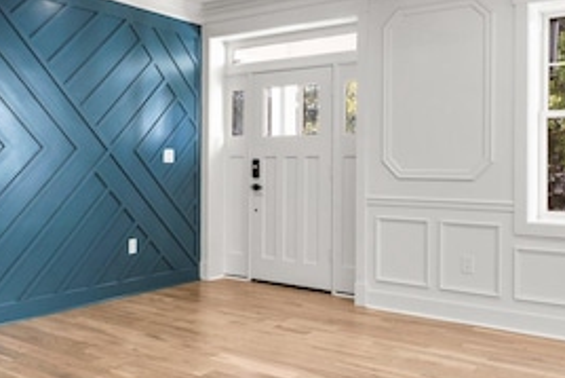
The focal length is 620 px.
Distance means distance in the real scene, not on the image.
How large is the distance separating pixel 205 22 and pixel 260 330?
3.10 meters

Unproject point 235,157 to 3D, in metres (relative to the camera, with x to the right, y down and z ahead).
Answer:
(-0.49, -0.32, 6.10)

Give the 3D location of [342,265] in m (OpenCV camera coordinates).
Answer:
(0.51, 0.66, 5.46)

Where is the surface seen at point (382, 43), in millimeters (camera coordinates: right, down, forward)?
(769, -1141, 4872)

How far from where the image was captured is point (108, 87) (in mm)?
4930

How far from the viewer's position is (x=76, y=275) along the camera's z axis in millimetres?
4725

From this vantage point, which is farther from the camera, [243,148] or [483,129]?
[243,148]

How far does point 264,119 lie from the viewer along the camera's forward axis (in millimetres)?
5887

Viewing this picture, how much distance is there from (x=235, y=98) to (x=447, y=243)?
257cm

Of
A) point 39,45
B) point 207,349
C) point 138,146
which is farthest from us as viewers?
point 138,146

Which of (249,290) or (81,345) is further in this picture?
(249,290)

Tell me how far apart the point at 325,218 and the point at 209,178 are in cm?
120

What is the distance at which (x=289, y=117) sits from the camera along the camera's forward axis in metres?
5.77

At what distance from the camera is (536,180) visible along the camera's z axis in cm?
441

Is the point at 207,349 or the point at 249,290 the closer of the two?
the point at 207,349

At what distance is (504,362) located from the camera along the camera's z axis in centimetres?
366

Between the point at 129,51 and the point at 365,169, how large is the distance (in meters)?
2.21

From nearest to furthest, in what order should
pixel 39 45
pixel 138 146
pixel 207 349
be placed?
pixel 207 349
pixel 39 45
pixel 138 146

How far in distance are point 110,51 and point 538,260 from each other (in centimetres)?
357

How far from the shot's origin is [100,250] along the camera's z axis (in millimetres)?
4899

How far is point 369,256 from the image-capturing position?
498cm

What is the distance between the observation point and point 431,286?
4.70 m

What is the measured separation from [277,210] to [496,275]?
6.96 feet
